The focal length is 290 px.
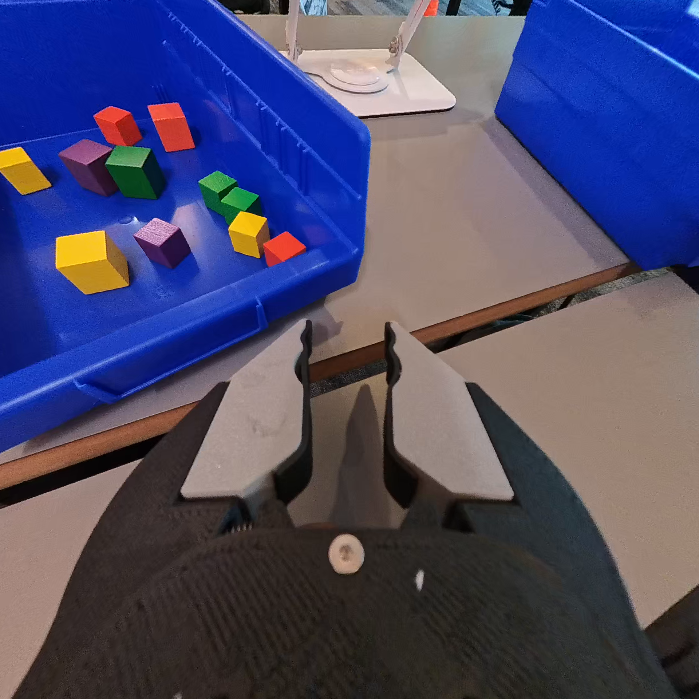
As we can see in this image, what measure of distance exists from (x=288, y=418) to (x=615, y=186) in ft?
1.132

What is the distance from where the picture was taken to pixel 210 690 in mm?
37

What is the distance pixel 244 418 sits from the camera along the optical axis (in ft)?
0.264

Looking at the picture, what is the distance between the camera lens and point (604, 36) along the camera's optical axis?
0.779 feet

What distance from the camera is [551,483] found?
6.5 centimetres

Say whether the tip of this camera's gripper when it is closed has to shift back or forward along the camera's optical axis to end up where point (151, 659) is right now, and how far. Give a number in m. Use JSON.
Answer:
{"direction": "back", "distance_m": 0.113}

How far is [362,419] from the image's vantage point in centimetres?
16.9

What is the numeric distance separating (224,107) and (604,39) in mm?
308

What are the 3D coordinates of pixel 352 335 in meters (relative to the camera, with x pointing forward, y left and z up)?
(0.195, -0.002, 0.010)

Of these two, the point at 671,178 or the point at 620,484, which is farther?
the point at 671,178

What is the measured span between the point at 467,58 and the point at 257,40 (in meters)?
0.467

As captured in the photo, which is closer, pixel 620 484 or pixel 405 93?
pixel 620 484

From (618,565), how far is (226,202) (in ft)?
1.029

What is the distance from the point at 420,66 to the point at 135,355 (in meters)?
0.523

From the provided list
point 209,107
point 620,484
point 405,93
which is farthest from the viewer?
point 405,93

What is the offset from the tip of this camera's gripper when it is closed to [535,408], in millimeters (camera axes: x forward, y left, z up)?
(31, -117, -52)

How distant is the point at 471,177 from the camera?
0.296 meters

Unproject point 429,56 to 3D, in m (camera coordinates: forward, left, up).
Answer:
(0.434, -0.118, 0.434)

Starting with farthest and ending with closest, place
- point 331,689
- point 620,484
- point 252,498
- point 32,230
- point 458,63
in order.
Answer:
point 458,63 > point 32,230 > point 620,484 > point 252,498 > point 331,689

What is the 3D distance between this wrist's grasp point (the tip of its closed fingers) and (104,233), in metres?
0.160

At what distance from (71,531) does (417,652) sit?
0.168 meters

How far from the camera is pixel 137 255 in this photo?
0.204 meters

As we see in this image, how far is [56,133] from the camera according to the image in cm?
25.3

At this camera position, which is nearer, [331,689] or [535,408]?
[331,689]

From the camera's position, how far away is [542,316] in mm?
219

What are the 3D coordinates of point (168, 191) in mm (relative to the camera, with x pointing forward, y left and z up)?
(238, 146, 128)

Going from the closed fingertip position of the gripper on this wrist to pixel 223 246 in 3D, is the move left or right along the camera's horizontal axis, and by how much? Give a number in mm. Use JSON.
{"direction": "left", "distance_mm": 92}
